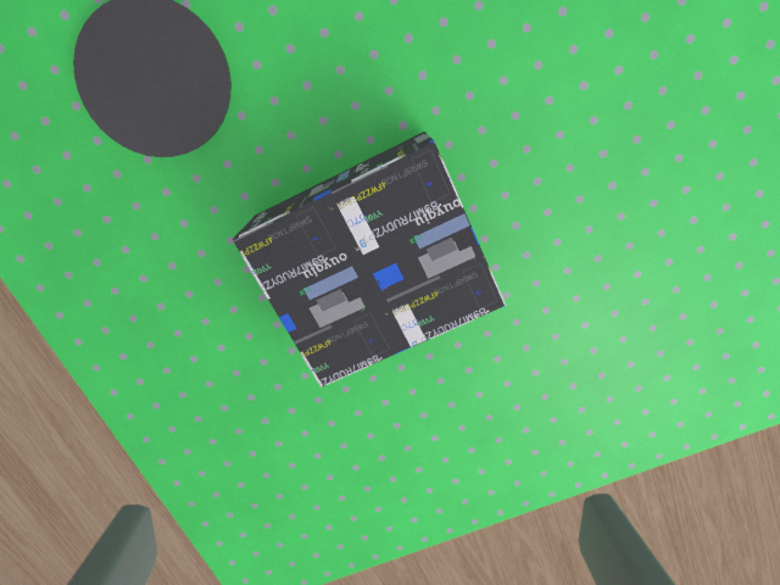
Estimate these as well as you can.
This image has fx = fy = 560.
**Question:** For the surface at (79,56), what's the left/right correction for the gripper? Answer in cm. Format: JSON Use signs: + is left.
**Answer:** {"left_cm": 17.6}

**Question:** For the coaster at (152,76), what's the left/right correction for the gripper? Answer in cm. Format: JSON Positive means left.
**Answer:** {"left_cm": 13.3}

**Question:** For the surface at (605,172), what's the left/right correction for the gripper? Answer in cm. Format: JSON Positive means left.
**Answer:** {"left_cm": -16.2}

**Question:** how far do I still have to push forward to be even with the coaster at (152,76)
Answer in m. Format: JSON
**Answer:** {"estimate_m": 0.288}

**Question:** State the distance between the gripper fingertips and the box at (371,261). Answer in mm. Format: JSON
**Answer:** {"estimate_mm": 227}

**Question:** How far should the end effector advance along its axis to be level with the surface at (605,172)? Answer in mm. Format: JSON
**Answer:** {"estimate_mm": 290}

